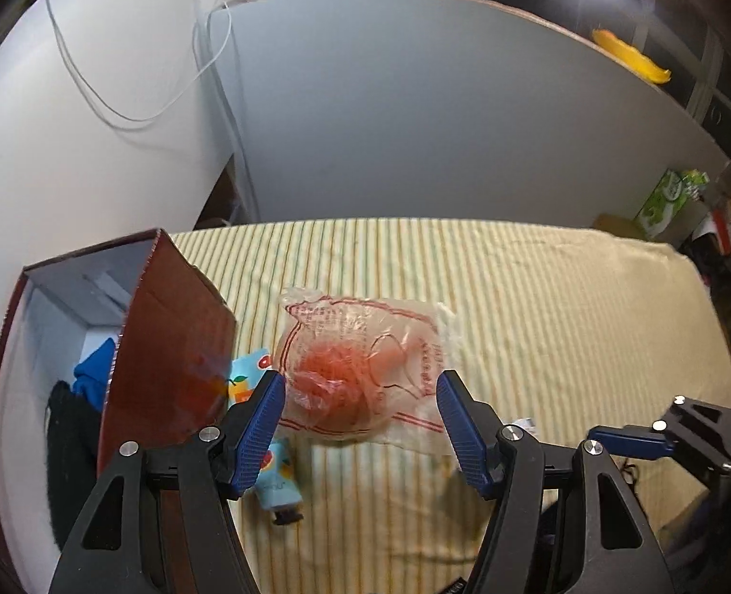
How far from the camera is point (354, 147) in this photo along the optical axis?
1.783 feet

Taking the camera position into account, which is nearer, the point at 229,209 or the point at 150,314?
the point at 150,314

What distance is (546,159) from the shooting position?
51.9cm

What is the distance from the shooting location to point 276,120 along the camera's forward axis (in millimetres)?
483

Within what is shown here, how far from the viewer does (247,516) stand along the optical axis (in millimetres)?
131

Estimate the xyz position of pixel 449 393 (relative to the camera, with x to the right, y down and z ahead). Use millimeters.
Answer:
(29, 34, 96)

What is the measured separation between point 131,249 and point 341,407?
0.138 m

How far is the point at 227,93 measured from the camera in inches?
16.27

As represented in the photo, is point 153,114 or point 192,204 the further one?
point 192,204

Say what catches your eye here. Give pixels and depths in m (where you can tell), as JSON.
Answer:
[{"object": "clear plastic bag", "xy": [362, 359]}, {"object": "red box", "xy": [175, 344], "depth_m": 0.129}, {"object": "light blue tube", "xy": [276, 483], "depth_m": 0.129}, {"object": "green carton", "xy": [669, 196]}, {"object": "tablecloth", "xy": [534, 316], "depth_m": 0.197}, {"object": "grey partition", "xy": [439, 115], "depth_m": 0.471}]

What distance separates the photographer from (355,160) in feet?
1.870

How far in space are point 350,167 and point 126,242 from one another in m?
0.541

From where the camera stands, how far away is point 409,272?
8.60 inches

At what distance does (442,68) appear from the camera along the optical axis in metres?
0.387

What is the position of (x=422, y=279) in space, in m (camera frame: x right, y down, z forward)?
(0.042, -0.013, 0.215)

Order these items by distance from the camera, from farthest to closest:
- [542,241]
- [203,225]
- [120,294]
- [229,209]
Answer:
1. [229,209]
2. [203,225]
3. [542,241]
4. [120,294]

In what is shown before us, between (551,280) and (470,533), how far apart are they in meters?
0.203

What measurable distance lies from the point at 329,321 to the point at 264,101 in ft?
1.711
